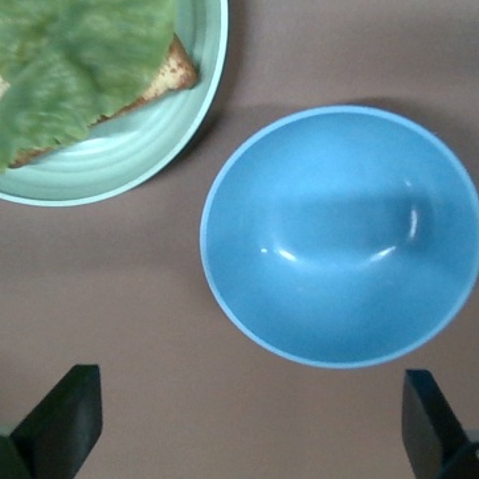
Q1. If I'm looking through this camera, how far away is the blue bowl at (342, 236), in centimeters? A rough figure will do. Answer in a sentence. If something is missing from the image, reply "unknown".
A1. From the look of it, the blue bowl at (342, 236) is 29 cm from the camera.

